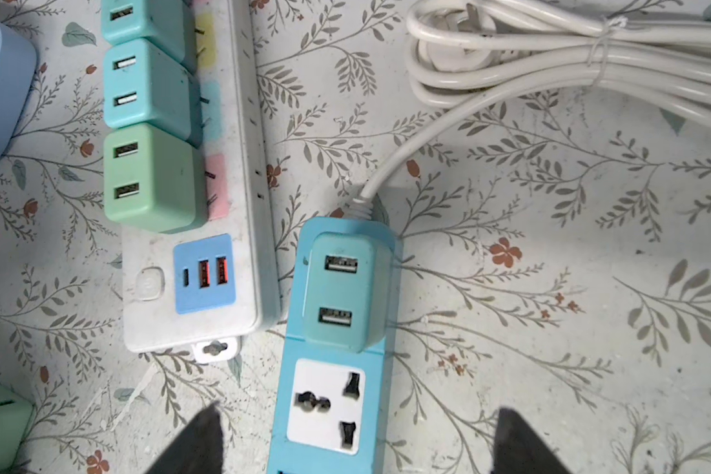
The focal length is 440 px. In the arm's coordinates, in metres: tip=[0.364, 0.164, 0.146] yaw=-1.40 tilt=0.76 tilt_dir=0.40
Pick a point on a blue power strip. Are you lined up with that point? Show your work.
Blue power strip: at (326, 451)
Where the gripper would land, going straight down: (410, 364)
Error right in the picture: about -0.036 m
Error up in the picture: about -0.032 m
Picture right, in the arm's axes = (cos(yaw), sin(yaw)) = (cos(-1.40), sin(-1.40)) = (0.170, -0.985)
Picture up, in the arm's axes = (-sin(yaw), cos(yaw)) = (0.985, 0.170)
Move = error right * picture right + error up * picture up = -0.036 * (0.170, -0.985) + (-0.032) * (0.985, 0.170) = (-0.038, 0.030) m
New position = tip + move = (0.364, 0.164) + (-0.038, 0.030) = (0.326, 0.194) m
Length of the move = sqrt((-0.038)^2 + 0.030^2) = 0.048 m
Lined up (within 0.02 m)? 0.048 >= 0.02, so no
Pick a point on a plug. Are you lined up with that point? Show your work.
Plug: at (150, 86)
Where the gripper would land, going straight down: (410, 364)
Error right in the picture: about -0.109 m
Error up in the picture: about 0.120 m
Picture right, in the arm's axes = (cos(yaw), sin(yaw)) = (cos(-1.40), sin(-1.40)) = (0.170, -0.985)
Picture up, in the arm's axes = (-sin(yaw), cos(yaw)) = (0.985, 0.170)
Move = error right * picture right + error up * picture up = -0.109 * (0.170, -0.985) + 0.120 * (0.985, 0.170) = (0.100, 0.128) m
New position = tip + move = (0.364, 0.164) + (0.100, 0.128) = (0.464, 0.292) m
Length of the move = sqrt(0.100^2 + 0.128^2) = 0.162 m
Lined up (within 0.02 m)? 0.162 >= 0.02, so no
